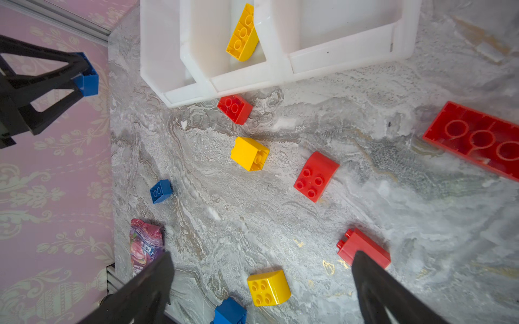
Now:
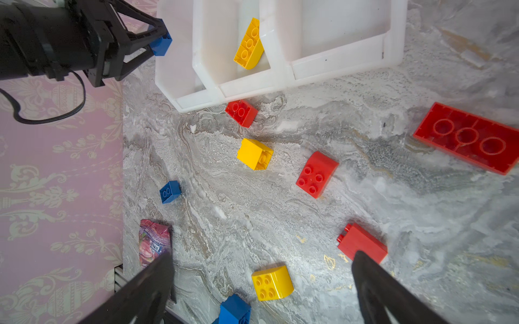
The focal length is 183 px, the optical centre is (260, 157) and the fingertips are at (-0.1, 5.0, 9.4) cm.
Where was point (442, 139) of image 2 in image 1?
[452, 141]
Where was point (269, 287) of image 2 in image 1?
[266, 293]
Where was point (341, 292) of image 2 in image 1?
[341, 299]
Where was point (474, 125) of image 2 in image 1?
[490, 127]
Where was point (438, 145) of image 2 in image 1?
[449, 148]
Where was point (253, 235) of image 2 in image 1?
[248, 238]
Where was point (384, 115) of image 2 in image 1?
[389, 114]
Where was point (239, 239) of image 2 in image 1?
[233, 241]
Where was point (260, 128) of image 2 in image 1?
[255, 125]
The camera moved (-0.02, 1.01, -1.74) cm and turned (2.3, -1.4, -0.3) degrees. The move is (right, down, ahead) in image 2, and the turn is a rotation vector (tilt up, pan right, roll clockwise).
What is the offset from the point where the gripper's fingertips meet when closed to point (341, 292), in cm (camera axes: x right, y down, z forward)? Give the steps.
Match in image 1: (341, 299)
Lens distortion: small
Corrected for the turn = (341, 299) rotated by (-2.3, 1.4, 0.3) degrees = (348, 313)
Shift in y = 313 - 292 = 21 px
Pixels from centre = 313 - 157 = 156 px
Depth = (focal length * move down - pixels from centre * move ahead) / shift = (183 * 1.01 - 156 * (-1.74)) / 21 = (184.83 - (-271.44)) / 21 = 456.27 / 21 = 21.7 cm
Right of the camera: about 9.6 cm
Down from the camera: about 15.0 cm
From the fingertips = (right, down, depth) - fingertips = (9.6, 15.0, 21.7) - (-0.1, 5.0, 9.4) = (9.7, 10.0, 12.3) cm
Between the fingers? no
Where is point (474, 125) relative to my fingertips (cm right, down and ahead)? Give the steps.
Match in image 1: (490, 127)
Lens distortion: small
Corrected for the turn = (490, 127) rotated by (-2.3, 1.4, 0.3) degrees = (501, 135)
Shift in x = 501 - 474 = 27 px
Pixels from centre = 501 - 260 = 241 px
Depth = (focal length * move right - pixels from centre * move ahead) / shift = (183 * (-0.02) - 241 * (-1.74)) / 27 = (-3.66 - (-419.34)) / 27 = 415.68 / 27 = 15.4 cm
Right of the camera = (x - centre x) * depth / focal length = (474 - 260) * 15.4 / 183 = 18.0 cm
Down from the camera = (y - centre y) * depth / focal length = (125 - 157) * 15.4 / 183 = -2.7 cm
From the fingertips = (right, down, depth) - fingertips = (18.0, -2.7, 15.4) - (-0.1, 5.0, 9.4) = (18.1, -7.7, 6.0) cm
Between the fingers? no
